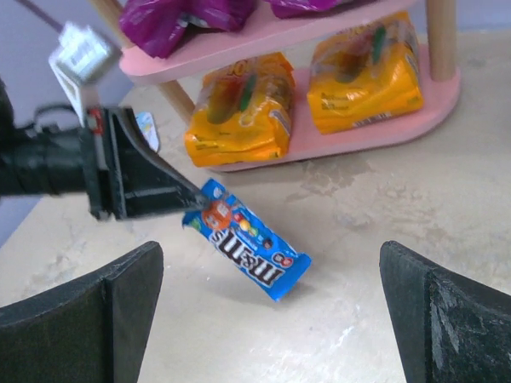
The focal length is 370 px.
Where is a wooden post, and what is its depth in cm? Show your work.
Position in the image: (444, 48)
Opposite edges: (428, 40), (456, 40)
Apparent size = 456 - 428 = 28 px
Physical size: about 3.0 cm
Distance from the camera = focal length * physical size / apparent size = 370 * 3.0 / 28 = 39.6 cm
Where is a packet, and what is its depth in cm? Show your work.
Position in the image: (244, 240)
Opposite edges: (207, 209), (295, 281)
Apparent size = sqrt((295 - 207)^2 + (281 - 209)^2) = 114 px
Physical size: about 11.7 cm
Distance from the camera = focal length * physical size / apparent size = 370 * 11.7 / 114 = 38.0 cm
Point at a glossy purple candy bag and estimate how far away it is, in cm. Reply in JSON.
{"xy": [154, 20], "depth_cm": 36.4}
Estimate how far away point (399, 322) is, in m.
0.128
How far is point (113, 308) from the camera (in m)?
0.103
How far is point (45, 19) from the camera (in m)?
0.703
